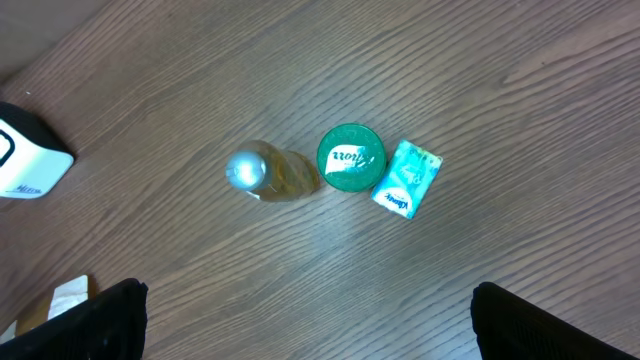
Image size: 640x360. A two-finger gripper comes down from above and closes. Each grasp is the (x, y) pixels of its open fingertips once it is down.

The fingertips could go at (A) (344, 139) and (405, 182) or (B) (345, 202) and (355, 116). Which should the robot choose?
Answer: B

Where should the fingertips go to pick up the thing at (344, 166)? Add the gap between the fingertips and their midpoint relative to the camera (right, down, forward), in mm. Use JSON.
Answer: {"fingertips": [[346, 115], [359, 203]], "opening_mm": 89, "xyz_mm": [36, -20, 327]}

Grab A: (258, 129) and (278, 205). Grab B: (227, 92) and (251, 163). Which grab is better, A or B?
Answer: A

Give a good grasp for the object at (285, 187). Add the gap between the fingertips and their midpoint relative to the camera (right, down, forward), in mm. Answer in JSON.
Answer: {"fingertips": [[215, 171], [308, 173]], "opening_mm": 80, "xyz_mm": [-46, -5, 263]}

